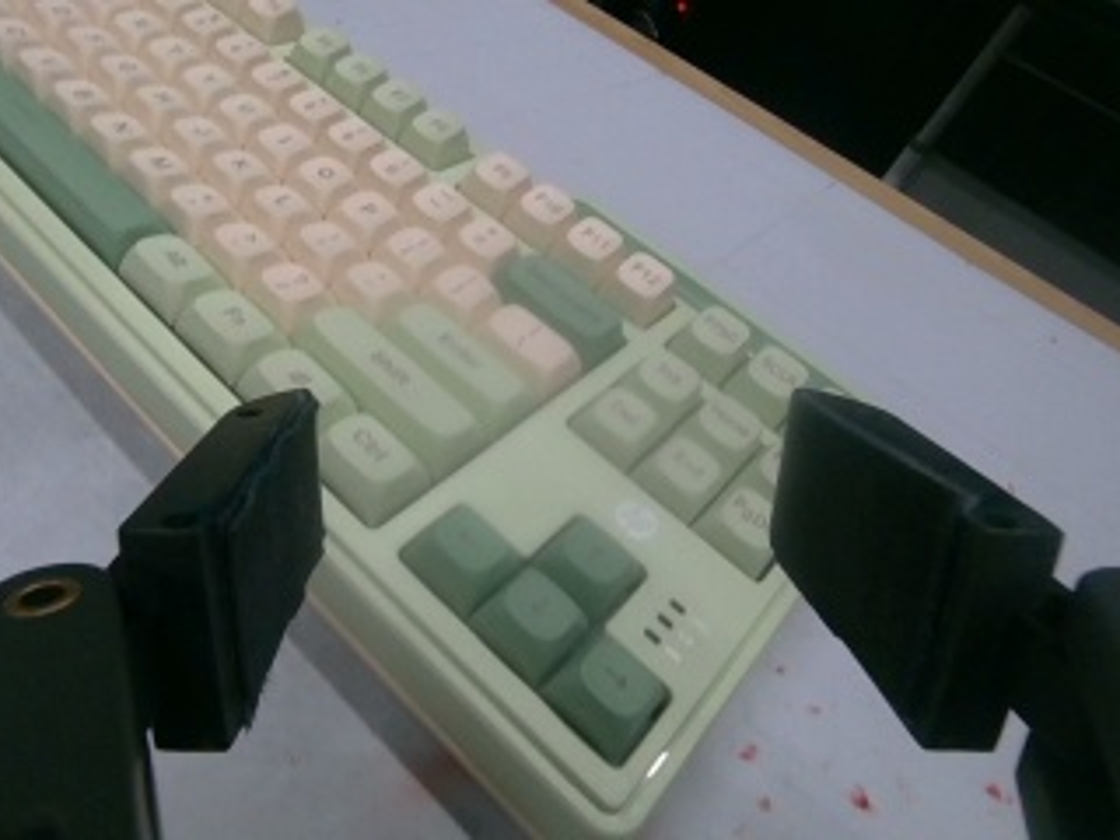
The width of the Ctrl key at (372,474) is 2 cm.
